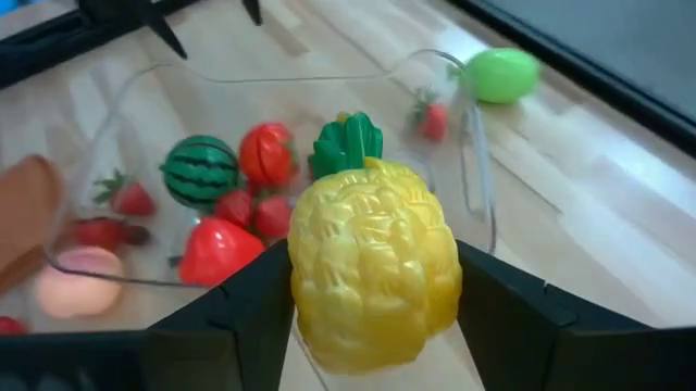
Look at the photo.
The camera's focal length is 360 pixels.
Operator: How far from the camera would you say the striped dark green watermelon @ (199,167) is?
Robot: That's 27.8 centimetres.
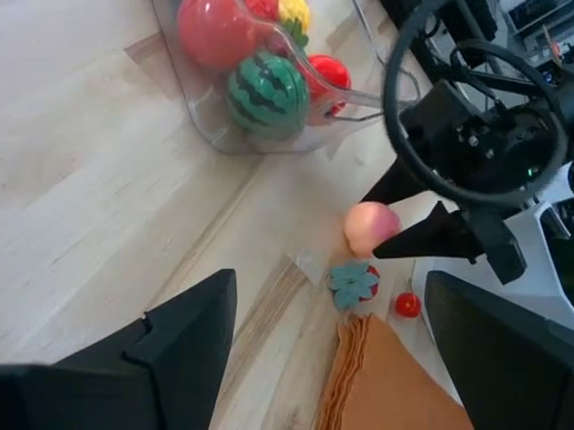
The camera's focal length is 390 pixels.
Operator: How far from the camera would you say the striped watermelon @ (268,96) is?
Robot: That's 25.5 centimetres.
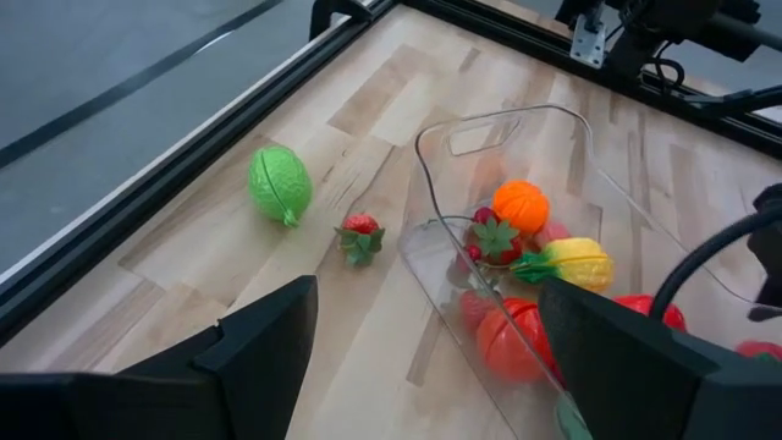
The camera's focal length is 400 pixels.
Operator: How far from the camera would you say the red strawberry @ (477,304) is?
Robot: That's 29.1 centimetres.
